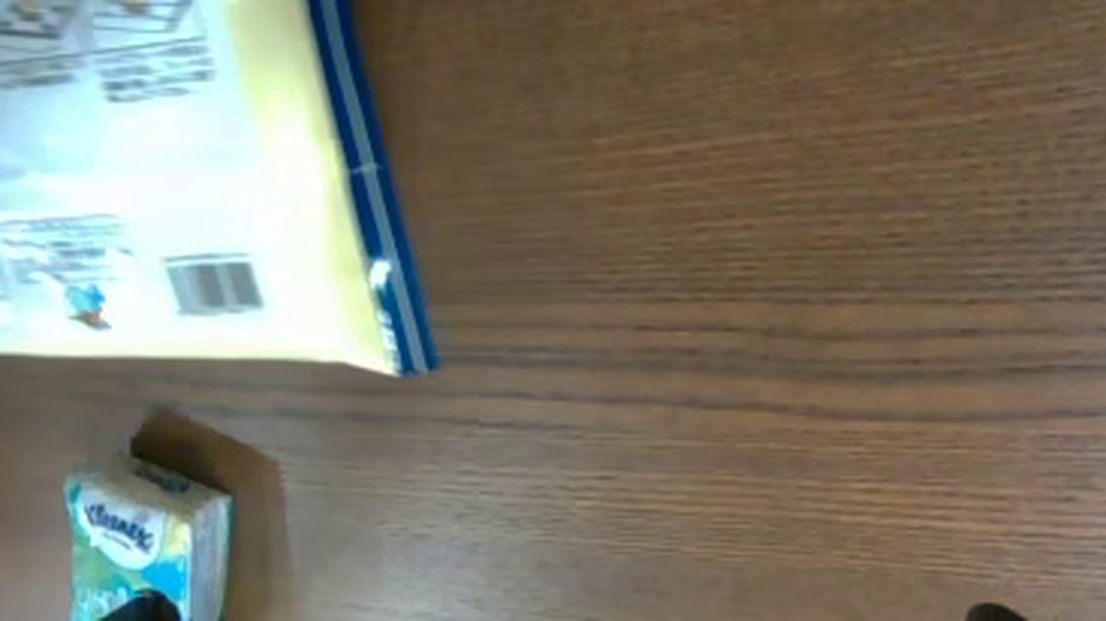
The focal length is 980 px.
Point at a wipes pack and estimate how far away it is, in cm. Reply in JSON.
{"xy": [49, 110], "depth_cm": 26.0}
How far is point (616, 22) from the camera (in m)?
0.23
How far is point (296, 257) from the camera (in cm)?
26.7
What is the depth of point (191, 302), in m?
0.28
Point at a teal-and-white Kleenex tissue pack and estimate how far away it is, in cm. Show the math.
Location: (149, 520)
Edge pixels: (72, 566), (226, 574)
Apparent size = √((226 − 72)² + (574 − 566)²) = 154 px
Physical size ≈ 5.2 cm
Depth = focal length × physical size ÷ apparent size = 980 × 5.2 ÷ 154 = 33.1 cm
